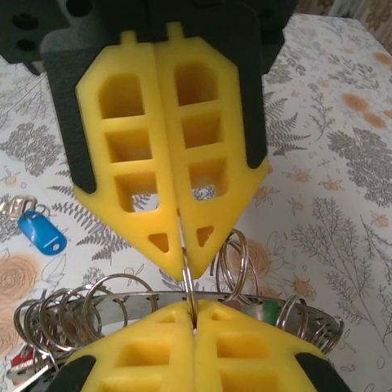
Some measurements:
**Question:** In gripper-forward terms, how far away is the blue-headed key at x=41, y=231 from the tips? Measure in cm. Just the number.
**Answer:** 15.9

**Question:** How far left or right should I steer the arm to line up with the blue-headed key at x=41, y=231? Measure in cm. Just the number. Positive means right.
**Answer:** -12.4

